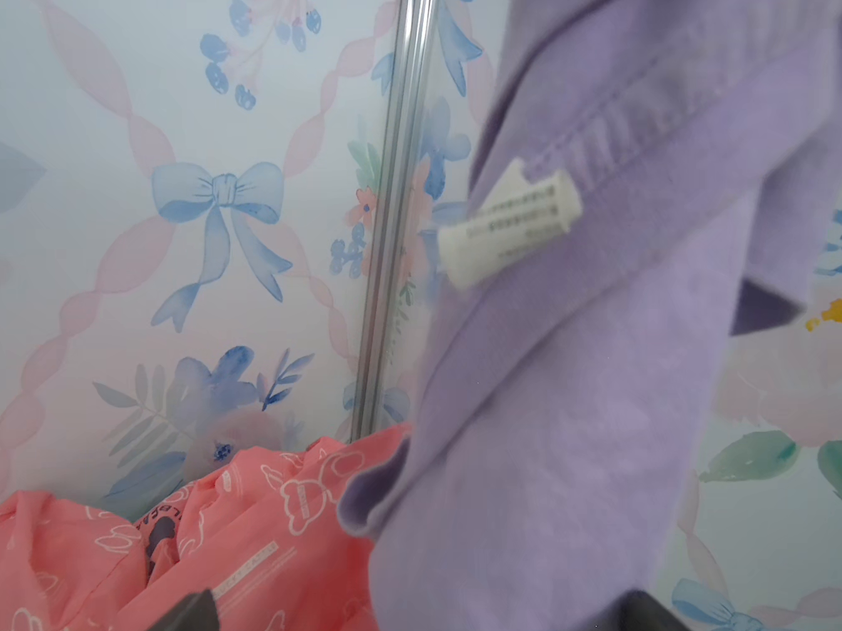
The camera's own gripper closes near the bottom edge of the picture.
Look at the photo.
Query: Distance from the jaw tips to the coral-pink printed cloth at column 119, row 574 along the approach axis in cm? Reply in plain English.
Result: Still 14.8 cm.
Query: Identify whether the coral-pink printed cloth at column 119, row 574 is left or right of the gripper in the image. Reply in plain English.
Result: It's left for the coral-pink printed cloth at column 119, row 574.
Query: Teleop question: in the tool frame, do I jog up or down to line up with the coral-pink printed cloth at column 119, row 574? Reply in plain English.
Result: Move down.
